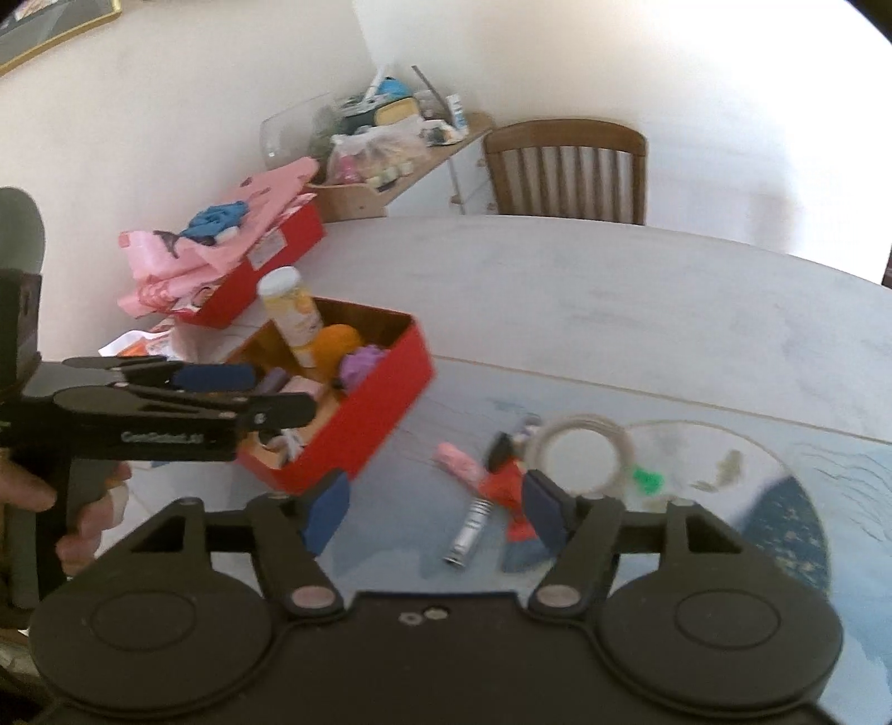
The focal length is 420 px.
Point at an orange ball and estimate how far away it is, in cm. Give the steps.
Position in the image: (335, 341)
Endpoints: (316, 368), (351, 326)
Size in pixels = √((351 - 316)² + (368 - 326)²) = 55 px
Physical size ≈ 5.2 cm
Depth = focal length × physical size / size in pixels = 420 × 5.2 / 55 = 39.7 cm
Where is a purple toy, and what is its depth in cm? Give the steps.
Position in the image: (357, 363)
Endpoints: (342, 382), (374, 345)
Size in pixels = √((374 - 342)² + (382 - 345)²) = 49 px
Physical size ≈ 4.3 cm
Depth = focal length × physical size / size in pixels = 420 × 4.3 / 49 = 36.9 cm
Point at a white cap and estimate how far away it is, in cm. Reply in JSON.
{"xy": [280, 280], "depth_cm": 37.5}
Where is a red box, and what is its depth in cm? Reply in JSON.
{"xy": [301, 230], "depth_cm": 67.6}
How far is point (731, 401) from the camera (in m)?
0.284
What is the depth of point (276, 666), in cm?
4.1
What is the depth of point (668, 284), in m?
0.399
